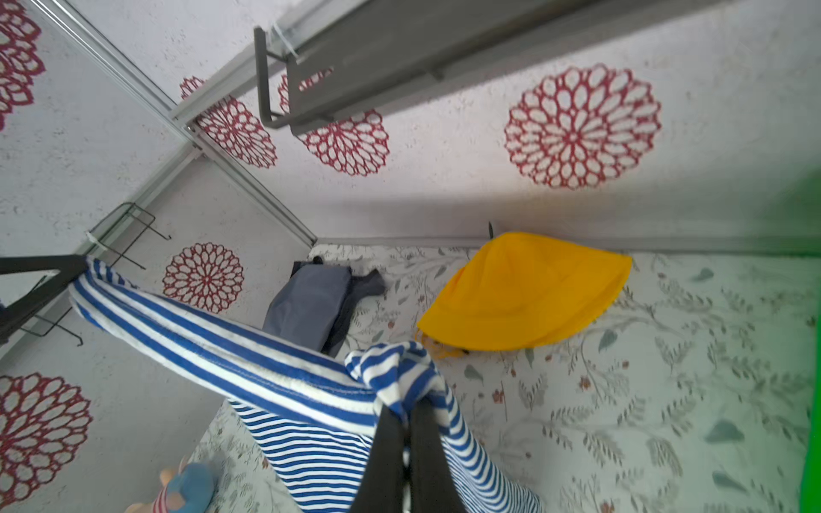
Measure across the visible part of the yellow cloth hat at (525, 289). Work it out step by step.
Real span ≈ 17.9 cm
Opposite edges: (514, 349), (536, 235)
Span in pixels = √((536 − 514)² + (349 − 235)²) = 116 px
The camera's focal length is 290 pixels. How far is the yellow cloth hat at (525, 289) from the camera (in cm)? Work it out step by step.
Depth = focal length × real span / span in pixels = 290 × 17.9 / 116 = 44.8 cm
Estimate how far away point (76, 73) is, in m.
0.527
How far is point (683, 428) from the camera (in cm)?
29.6
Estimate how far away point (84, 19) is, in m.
0.513
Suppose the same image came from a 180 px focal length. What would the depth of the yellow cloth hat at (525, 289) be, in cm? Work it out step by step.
Depth = focal length × real span / span in pixels = 180 × 17.9 / 116 = 27.8 cm
